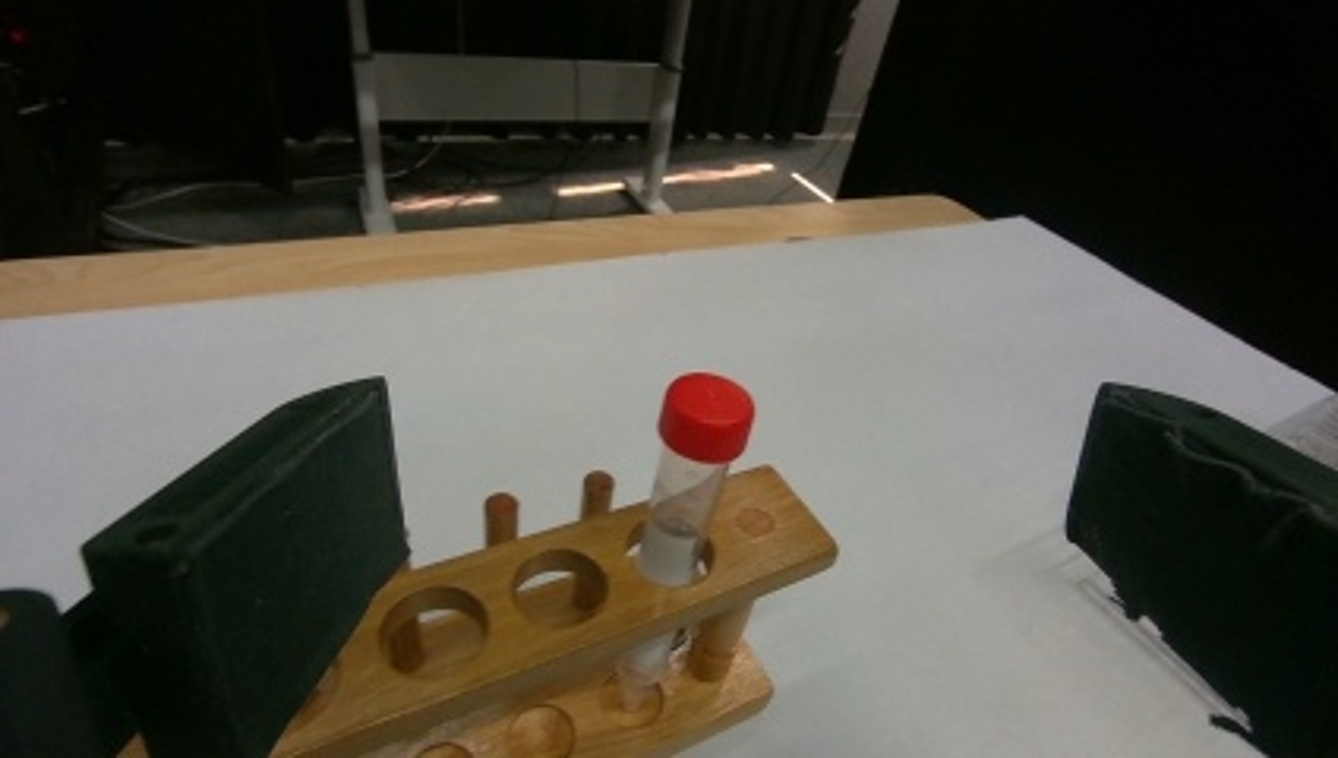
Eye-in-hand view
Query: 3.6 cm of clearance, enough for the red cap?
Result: yes
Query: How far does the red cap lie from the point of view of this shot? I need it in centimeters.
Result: 15.3 cm
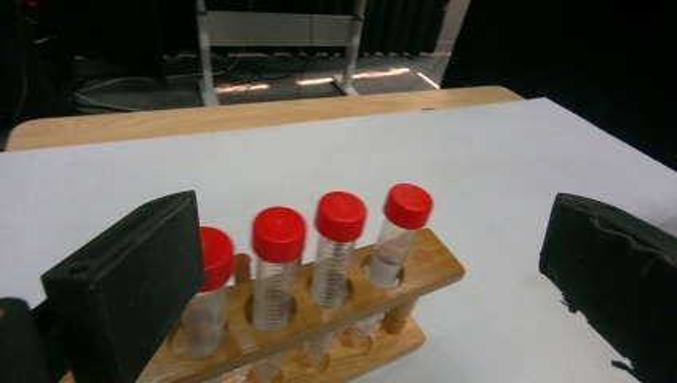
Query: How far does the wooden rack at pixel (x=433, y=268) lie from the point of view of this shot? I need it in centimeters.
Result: 18.6 cm
